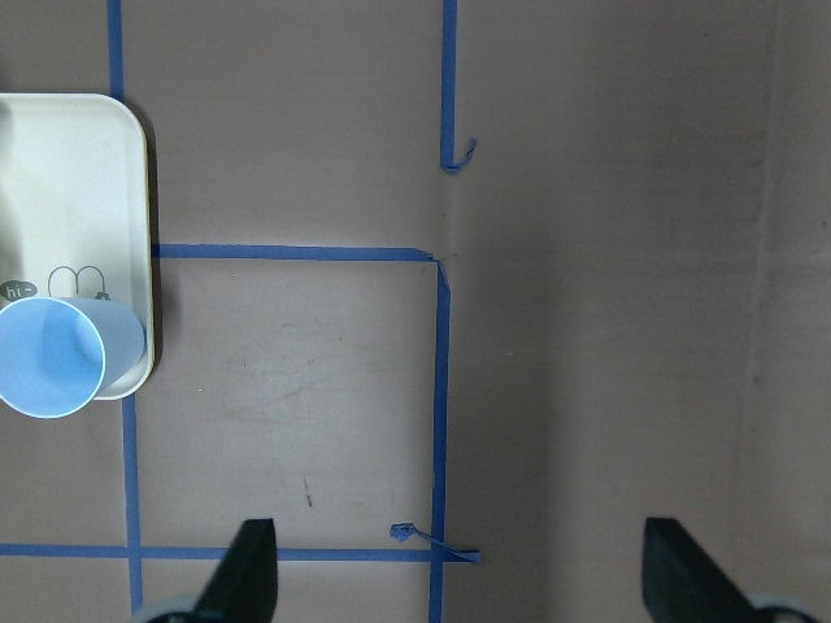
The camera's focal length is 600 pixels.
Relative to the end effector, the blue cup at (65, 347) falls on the left.
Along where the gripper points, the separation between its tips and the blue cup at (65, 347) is 11.1 in.
